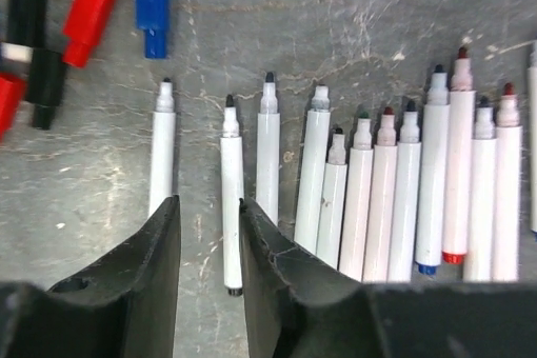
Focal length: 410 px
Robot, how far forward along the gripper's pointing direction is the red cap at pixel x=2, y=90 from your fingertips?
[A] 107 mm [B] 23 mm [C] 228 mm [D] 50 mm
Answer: D
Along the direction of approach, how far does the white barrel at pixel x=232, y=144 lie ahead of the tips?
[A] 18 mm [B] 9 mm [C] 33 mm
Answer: C
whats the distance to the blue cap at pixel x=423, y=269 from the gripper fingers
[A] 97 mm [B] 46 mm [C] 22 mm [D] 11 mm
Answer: A
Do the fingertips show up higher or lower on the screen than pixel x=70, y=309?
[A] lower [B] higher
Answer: B
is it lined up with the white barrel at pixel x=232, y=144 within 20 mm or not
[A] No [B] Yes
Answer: B
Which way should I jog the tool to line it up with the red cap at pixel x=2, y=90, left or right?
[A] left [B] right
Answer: A
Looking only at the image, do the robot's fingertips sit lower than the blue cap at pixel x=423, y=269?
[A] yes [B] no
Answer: B
